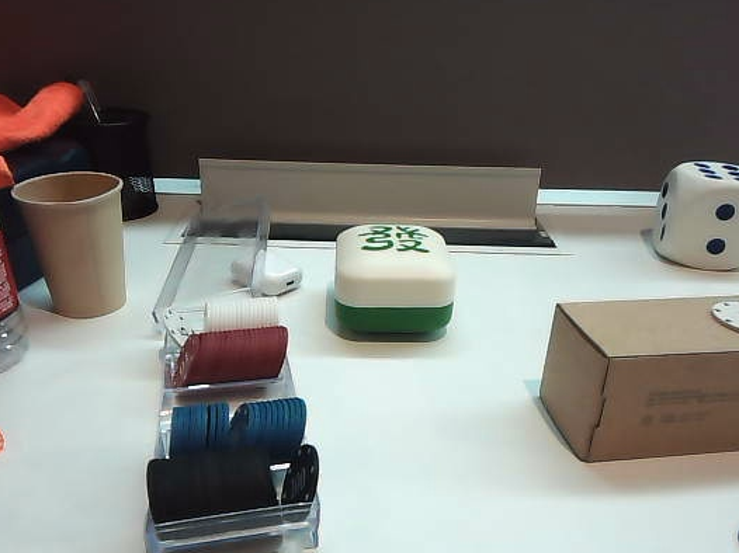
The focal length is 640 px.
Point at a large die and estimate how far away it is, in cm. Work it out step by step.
Location: (715, 205)
Endpoints: (701, 267), (726, 164)
Apparent size = √((726 - 701)² + (267 - 164)²) = 106 px
Physical size ≈ 10.0 cm
Distance = focal length × physical size / apparent size = 640 × 10.0 / 106 = 60.4 cm
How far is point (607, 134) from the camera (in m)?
0.707
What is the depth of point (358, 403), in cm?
39.8
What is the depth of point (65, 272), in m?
0.461
